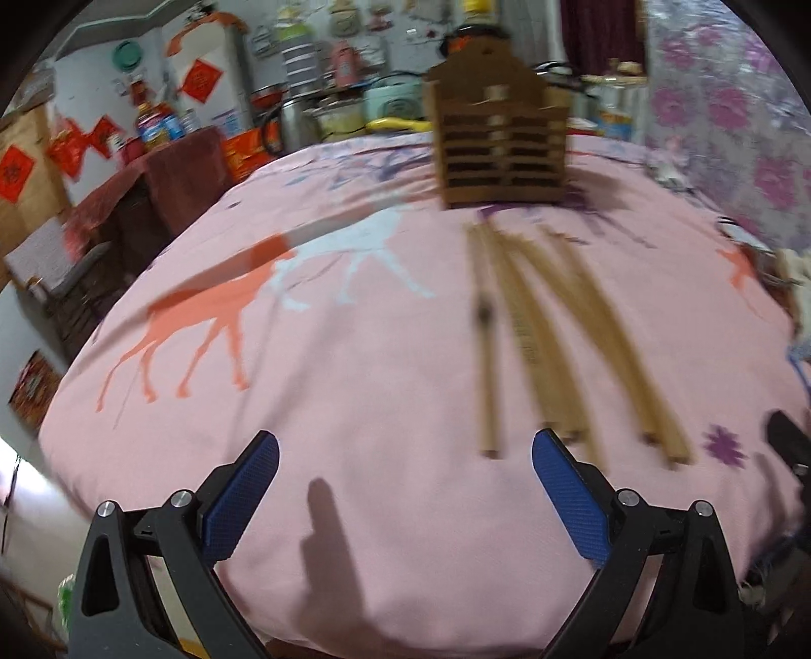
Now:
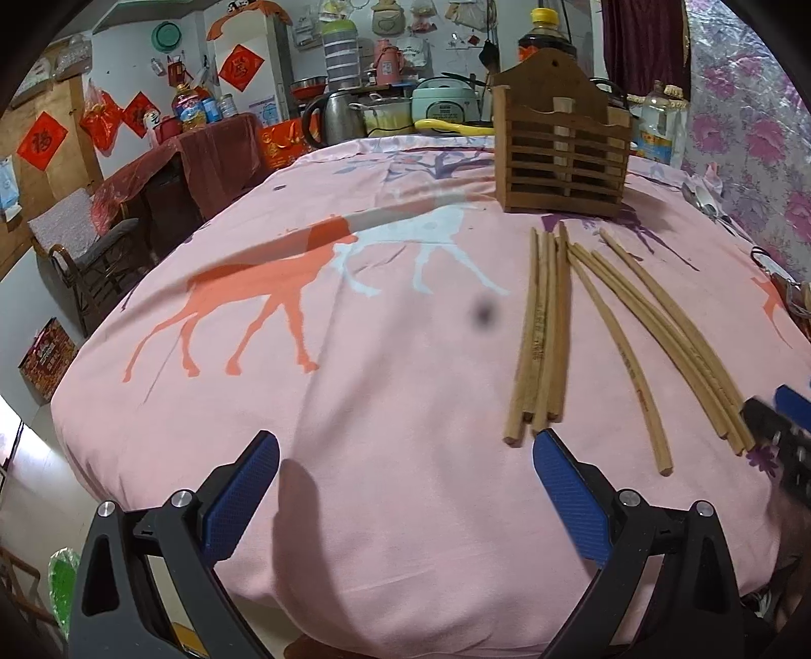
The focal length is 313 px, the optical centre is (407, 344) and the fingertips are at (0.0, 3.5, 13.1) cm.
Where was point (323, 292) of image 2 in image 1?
[260, 311]
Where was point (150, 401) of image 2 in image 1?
[119, 427]
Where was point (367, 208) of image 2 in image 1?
[308, 220]
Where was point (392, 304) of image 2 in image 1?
[319, 318]
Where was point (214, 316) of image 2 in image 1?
[169, 342]
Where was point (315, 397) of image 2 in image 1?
[246, 414]
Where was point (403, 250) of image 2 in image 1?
[337, 261]
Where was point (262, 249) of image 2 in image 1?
[211, 272]
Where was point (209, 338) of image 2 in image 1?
[165, 364]
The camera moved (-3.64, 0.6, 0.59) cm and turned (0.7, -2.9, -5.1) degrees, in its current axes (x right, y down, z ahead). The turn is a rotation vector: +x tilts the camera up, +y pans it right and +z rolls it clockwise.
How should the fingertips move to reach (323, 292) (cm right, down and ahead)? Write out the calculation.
Same point in image 1: (260, 311)
Lens distortion: too large to triangulate
Depth by eye ~ 21.3 cm
Right of the camera ~ -5.9 cm
Down from the camera ~ -3.7 cm
Offset = (right, down, depth) - fingertips = (-5.9, -3.7, 21.3) - (0.0, 3.5, 13.1) = (-5.9, -7.2, 8.2) cm
Between the fingers? no
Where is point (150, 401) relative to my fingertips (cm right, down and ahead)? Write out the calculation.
Same point in image 1: (119, 427)
Lens distortion: too large to triangulate
Depth by eye ~ 15.0 cm
Right of the camera ~ -16.8 cm
Down from the camera ~ 3.7 cm
Offset = (right, down, depth) - fingertips = (-16.8, 3.7, 15.0) - (0.0, 3.5, 13.1) = (-16.8, 0.2, 1.9) cm
Between the fingers? no
